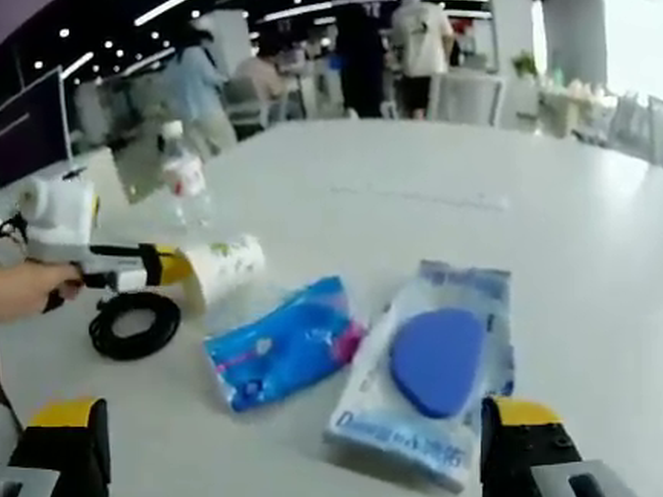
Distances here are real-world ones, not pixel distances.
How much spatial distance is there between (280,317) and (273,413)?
78 millimetres

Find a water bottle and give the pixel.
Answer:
(184, 184)

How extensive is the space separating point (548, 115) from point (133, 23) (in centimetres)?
622.8

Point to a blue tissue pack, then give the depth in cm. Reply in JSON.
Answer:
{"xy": [279, 340], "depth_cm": 25.0}

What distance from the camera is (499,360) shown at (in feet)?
0.754

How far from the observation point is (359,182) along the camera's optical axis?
57.5 centimetres

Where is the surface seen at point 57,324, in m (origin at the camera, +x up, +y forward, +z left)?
(-0.101, 0.311, 0.365)

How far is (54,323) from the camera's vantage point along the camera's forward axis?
0.314 meters

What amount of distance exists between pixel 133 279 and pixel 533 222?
1.685ft

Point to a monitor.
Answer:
(19, 106)

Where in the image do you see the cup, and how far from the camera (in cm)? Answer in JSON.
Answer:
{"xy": [224, 268], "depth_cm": 30.1}

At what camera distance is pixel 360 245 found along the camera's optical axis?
15.94 inches

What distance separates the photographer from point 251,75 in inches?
99.77

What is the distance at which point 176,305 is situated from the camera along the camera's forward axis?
0.328 m

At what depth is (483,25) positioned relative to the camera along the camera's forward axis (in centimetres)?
392.2

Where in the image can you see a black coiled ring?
(135, 324)

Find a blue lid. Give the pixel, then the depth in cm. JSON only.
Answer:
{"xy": [426, 366], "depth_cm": 22.9}

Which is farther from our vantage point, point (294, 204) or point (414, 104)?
point (414, 104)

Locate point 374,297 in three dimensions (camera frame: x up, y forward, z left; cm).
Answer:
(-4.9, 32.4, -4.4)

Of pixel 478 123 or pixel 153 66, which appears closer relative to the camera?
pixel 478 123

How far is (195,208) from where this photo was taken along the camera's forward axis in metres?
0.477

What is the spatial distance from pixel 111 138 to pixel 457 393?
5.912 meters

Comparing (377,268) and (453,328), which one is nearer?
(453,328)
